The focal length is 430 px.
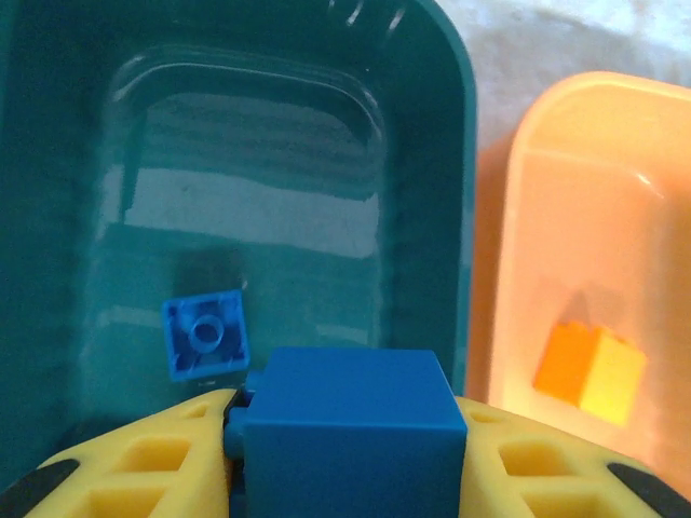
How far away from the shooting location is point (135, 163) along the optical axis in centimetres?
19.3

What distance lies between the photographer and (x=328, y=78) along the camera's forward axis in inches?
8.33

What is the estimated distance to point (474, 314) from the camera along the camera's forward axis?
173mm

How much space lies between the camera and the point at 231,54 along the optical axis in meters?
0.201

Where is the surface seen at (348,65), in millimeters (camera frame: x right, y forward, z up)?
(5, 203, 95)

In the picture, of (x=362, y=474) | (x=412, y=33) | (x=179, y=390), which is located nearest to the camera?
(x=362, y=474)

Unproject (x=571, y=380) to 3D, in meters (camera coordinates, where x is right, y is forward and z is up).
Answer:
(0.118, 0.214, -0.060)

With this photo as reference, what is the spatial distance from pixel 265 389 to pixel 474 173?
12.4 cm

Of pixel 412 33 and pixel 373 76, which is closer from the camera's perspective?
pixel 412 33

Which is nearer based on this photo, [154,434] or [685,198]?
[154,434]

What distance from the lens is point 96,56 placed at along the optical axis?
173mm

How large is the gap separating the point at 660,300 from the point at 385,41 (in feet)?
0.723

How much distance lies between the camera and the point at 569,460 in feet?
0.206

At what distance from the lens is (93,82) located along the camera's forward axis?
177 millimetres

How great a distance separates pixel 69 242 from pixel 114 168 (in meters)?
0.039

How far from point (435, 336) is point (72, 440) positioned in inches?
6.35

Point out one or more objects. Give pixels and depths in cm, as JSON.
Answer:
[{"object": "blue plastic brick", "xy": [346, 422], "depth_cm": 6.3}]

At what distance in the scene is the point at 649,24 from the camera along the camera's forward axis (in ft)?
0.865
